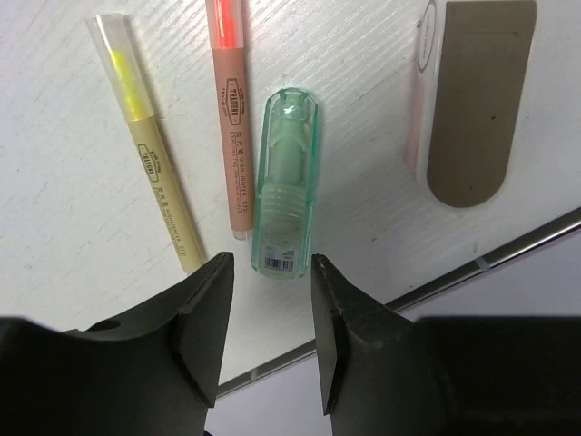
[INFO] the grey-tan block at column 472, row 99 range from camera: 10.3 centimetres
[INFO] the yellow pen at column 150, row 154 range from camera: 15.0 centimetres
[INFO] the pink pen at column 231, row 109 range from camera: 13.9 centimetres
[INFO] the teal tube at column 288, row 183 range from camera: 15.0 centimetres
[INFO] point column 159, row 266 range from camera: 19.1 centimetres
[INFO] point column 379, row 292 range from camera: 18.2 centimetres
